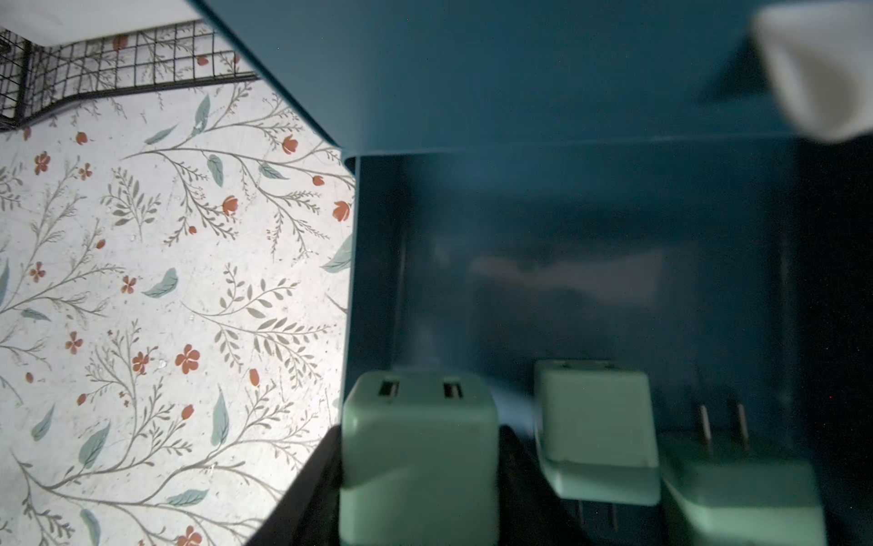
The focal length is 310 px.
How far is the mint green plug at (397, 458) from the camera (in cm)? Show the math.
Actual size ≈ 3.6 cm
Opposite edges: (342, 458), (498, 458)
Size in the image = 498 - 342 = 156 px
Depth = focal length · actual size / size in the image = 310 · 3.6 / 156 = 7.2 cm
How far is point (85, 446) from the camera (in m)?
0.196
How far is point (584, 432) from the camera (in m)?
0.119
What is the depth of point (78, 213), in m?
0.219
